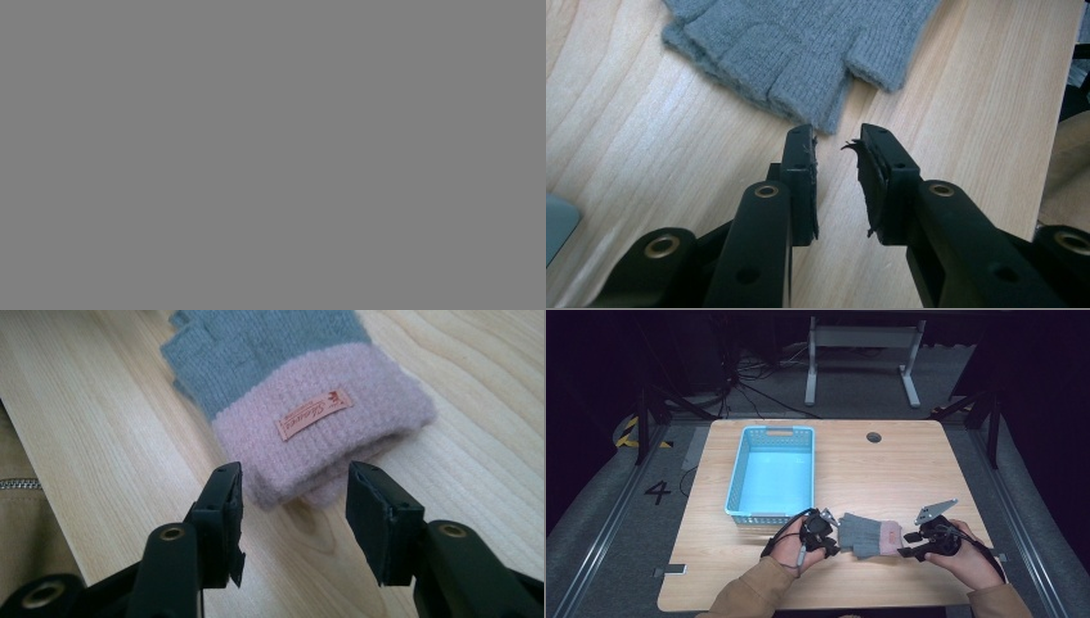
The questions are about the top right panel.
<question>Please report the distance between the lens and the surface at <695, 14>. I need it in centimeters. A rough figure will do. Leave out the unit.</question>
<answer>13</answer>
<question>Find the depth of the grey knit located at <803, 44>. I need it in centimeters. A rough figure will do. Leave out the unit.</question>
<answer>14</answer>
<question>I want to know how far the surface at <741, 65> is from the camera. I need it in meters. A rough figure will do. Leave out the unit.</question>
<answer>0.13</answer>
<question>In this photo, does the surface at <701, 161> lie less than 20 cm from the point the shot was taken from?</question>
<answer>Yes.</answer>
